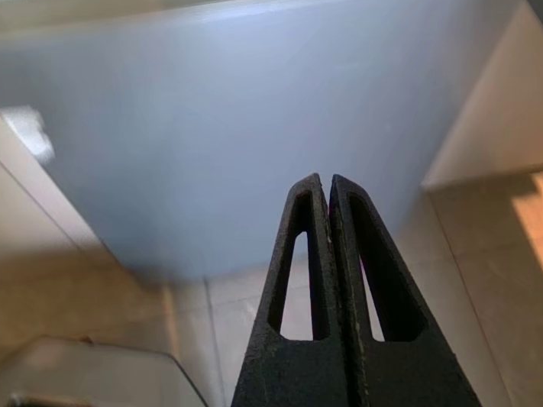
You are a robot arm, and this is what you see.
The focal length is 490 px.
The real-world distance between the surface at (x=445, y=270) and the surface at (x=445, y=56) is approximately 667 millimeters.
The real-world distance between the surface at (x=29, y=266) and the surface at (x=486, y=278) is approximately 1057 millimeters.
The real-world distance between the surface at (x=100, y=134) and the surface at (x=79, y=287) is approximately 692 millimeters.
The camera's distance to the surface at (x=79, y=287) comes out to 1205 millimeters.
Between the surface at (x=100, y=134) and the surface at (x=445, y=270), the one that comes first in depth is the surface at (x=100, y=134).
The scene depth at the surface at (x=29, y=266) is 1125 millimeters.
